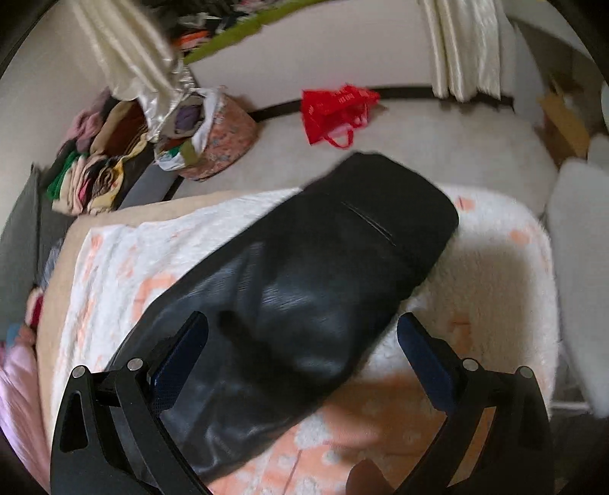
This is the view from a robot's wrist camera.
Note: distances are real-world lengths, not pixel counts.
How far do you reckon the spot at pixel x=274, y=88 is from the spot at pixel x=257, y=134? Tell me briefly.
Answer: Somewhere around 312 millimetres.
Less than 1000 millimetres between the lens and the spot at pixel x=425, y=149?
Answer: Yes
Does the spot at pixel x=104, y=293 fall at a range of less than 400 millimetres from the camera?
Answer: Yes
